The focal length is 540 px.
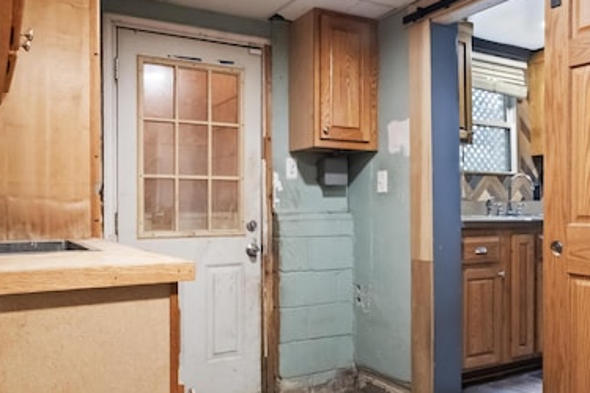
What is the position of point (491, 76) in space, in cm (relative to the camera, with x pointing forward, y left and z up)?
(399, -146, 88)

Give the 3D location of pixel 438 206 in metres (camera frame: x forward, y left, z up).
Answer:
(2.75, -0.74, -0.06)

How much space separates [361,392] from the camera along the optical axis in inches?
125

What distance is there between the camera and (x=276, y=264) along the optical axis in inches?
123

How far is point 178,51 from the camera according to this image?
295 centimetres

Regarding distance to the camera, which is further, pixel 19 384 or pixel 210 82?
pixel 210 82

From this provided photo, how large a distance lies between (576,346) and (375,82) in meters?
1.79

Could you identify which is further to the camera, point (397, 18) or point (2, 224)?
point (397, 18)

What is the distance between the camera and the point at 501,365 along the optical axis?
3.11m

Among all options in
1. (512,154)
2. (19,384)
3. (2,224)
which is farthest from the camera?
(512,154)

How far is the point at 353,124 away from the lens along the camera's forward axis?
119 inches

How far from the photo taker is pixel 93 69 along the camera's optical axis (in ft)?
6.79

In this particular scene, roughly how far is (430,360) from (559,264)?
3.12ft

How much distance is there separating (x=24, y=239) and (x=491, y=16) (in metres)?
2.98

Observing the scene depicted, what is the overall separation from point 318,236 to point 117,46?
4.93ft

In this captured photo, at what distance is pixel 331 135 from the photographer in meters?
2.97

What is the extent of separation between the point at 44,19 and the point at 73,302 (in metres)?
1.39

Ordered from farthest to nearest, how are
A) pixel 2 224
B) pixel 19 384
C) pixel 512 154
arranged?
1. pixel 512 154
2. pixel 2 224
3. pixel 19 384

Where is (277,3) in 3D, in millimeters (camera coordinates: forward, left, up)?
(2921, 89, 1018)

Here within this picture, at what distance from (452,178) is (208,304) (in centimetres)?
148

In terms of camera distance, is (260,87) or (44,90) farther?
(260,87)

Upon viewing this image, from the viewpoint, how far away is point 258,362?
305cm

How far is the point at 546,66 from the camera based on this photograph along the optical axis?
6.86 ft
